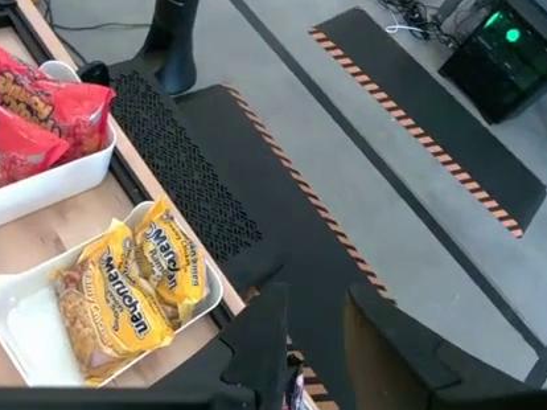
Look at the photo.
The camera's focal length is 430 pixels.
How far off is the yellow noodle packet at pixel column 172, row 266 from whoever took this picture?
Answer: 43.7 centimeters
To pick up the yellow noodle packet at pixel column 172, row 266, how wide is it across?
Answer: 6.2 centimeters
